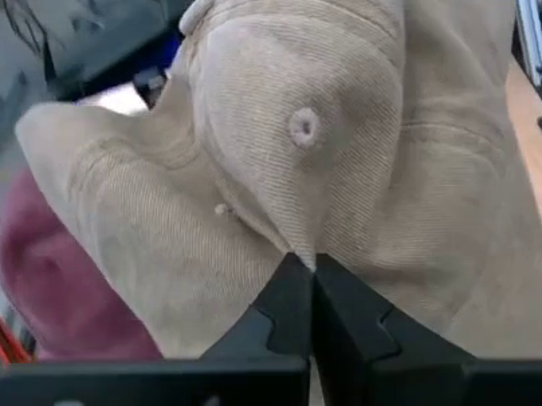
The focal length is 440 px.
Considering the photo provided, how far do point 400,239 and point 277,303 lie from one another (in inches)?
2.29

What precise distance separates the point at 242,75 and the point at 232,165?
2.5cm

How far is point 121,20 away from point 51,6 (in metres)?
1.606

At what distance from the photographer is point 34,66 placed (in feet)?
9.808

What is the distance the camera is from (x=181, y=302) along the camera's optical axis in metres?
0.126

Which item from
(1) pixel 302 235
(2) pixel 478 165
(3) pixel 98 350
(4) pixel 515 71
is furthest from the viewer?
(4) pixel 515 71

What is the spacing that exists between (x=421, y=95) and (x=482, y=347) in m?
0.082

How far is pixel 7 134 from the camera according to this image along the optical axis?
104.74 inches

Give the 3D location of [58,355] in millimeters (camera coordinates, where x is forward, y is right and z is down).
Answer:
(313, -154, 111)

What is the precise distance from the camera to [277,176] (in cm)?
11.1

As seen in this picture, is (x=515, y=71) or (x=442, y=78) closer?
(x=442, y=78)

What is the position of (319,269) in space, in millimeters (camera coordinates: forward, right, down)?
(94, 11, 14)

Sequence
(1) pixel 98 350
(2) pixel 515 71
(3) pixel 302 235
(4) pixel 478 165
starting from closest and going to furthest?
(3) pixel 302 235 < (4) pixel 478 165 < (1) pixel 98 350 < (2) pixel 515 71

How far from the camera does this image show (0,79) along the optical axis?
9.869 ft

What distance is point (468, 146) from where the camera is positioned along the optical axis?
134 millimetres

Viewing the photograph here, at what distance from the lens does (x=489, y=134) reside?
138mm

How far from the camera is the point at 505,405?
0.036 m

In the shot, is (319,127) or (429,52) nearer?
(319,127)

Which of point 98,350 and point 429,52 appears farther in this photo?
point 98,350

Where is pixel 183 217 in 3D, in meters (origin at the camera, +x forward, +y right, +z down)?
(0.126, -0.025, 0.004)

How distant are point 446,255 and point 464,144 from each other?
0.118 feet

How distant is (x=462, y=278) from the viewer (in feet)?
0.427
